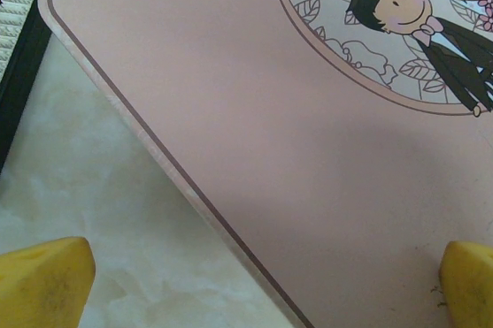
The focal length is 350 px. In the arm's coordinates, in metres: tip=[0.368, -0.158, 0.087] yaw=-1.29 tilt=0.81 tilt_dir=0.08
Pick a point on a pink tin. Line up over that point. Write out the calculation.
Pink tin: at (278, 182)
Spot straight below the gripper: (272, 256)
Error right in the picture ≈ 0.002 m
Error up in the picture ≈ 0.020 m
Picture right, in the arm's axes = (cos(yaw), sin(yaw)) = (cos(-1.29), sin(-1.29)) = (0.277, -0.961)
Picture up, in the arm's axes = (-sin(yaw), cos(yaw)) = (0.961, 0.277)
Move = error right · picture right + error up · picture up = 0.002 · (0.277, -0.961) + 0.020 · (0.961, 0.277) = (0.020, 0.004) m
New position = tip + move = (0.368, -0.158) + (0.020, 0.004) = (0.388, -0.154) m
Length of the move = √(0.020² + 0.004²) = 0.02040 m
Lined up already (within 0.02 m)? 0.02040 ≥ 0.02, so no
